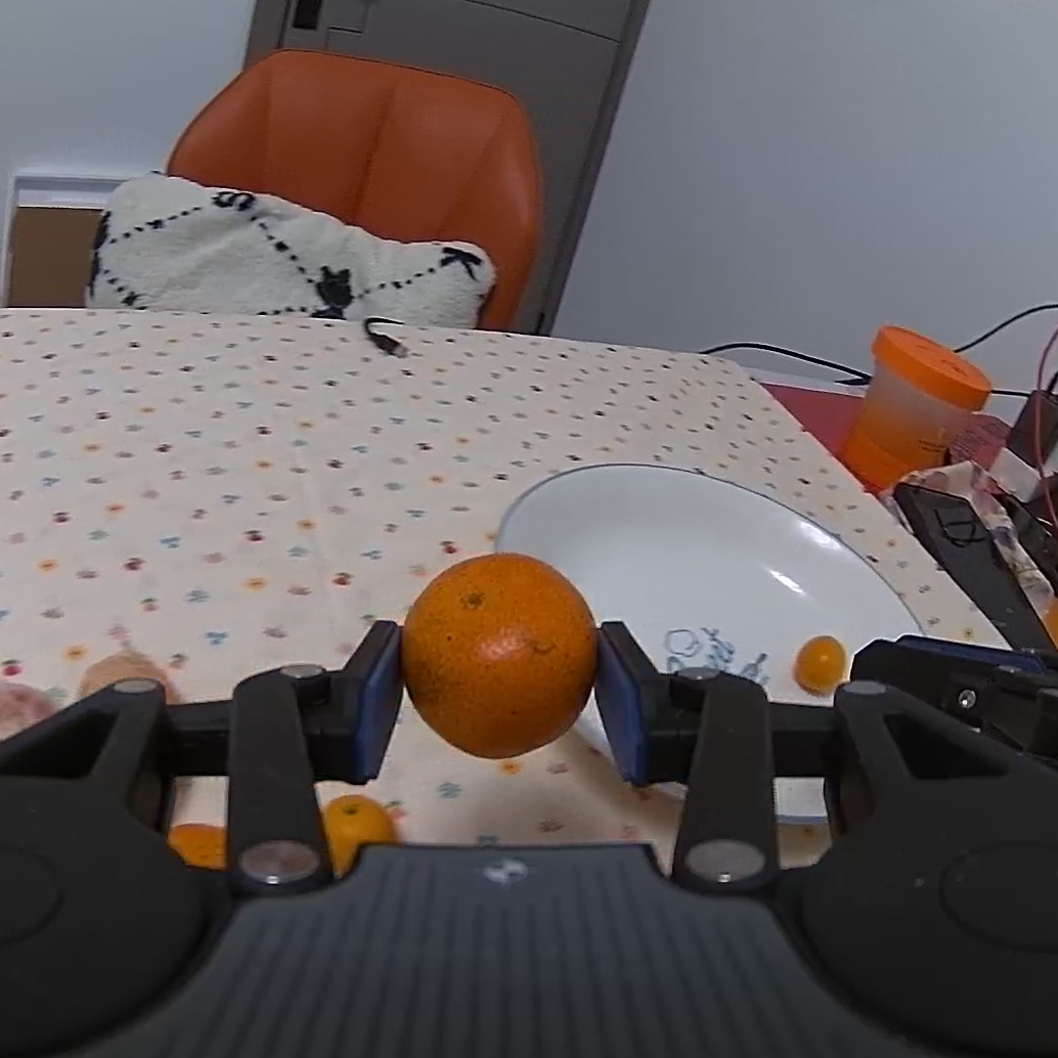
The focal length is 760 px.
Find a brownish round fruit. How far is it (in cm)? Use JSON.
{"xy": [496, 635], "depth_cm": 13.3}
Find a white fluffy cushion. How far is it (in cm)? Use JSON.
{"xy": [178, 244], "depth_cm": 77.2}
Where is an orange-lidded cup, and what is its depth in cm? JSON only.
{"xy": [922, 396], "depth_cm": 49.2}
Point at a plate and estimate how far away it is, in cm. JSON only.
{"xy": [712, 571], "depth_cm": 36.4}
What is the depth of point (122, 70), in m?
1.313
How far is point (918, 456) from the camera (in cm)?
51.5
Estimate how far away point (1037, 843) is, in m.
0.051
